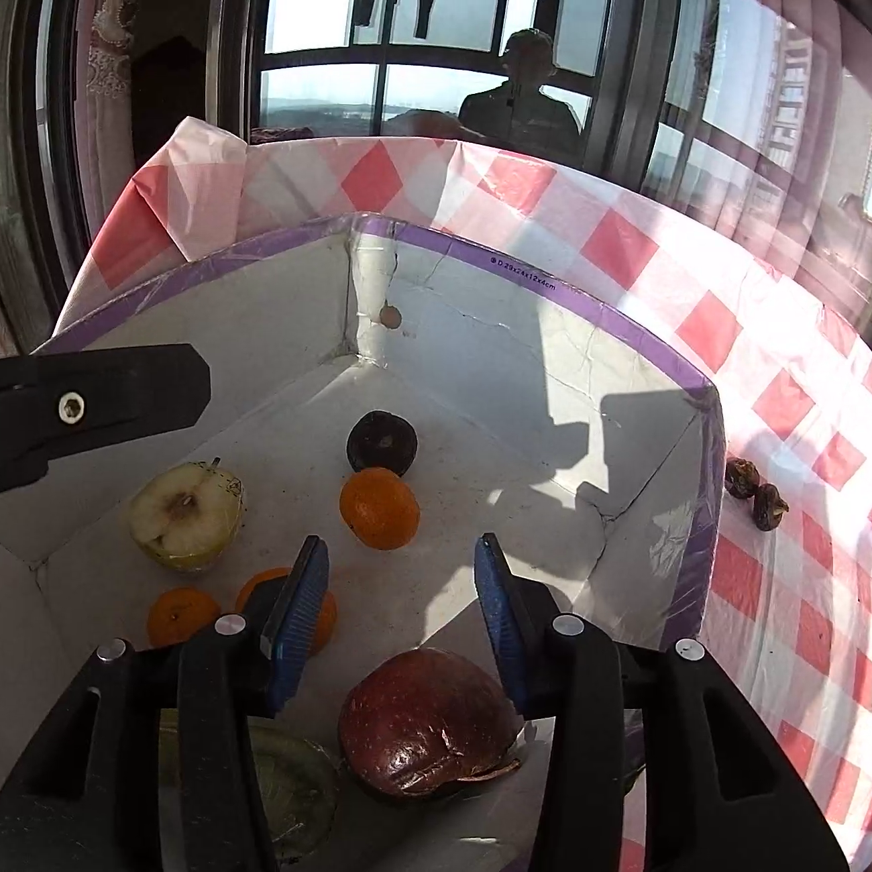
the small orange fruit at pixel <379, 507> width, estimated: 4.2 cm
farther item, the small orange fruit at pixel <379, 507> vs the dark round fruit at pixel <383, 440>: the dark round fruit
